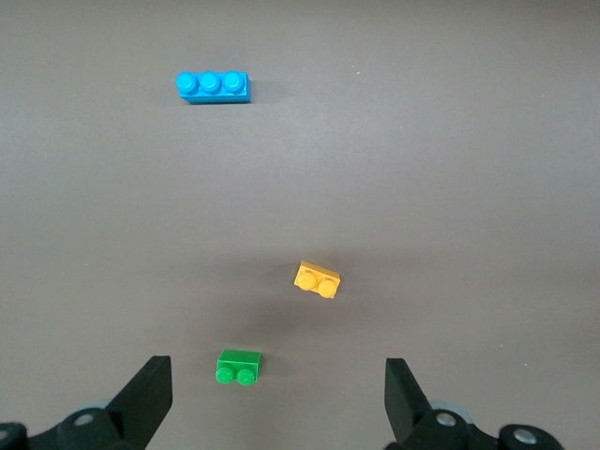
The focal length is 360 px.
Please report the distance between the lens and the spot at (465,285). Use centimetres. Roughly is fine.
57 centimetres

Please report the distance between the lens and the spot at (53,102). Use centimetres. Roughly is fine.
54 centimetres

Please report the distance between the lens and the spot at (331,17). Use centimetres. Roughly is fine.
52 centimetres

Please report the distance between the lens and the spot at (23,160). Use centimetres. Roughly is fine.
55 centimetres

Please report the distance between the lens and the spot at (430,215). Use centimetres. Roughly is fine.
56 centimetres

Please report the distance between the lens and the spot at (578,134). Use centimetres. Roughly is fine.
54 centimetres

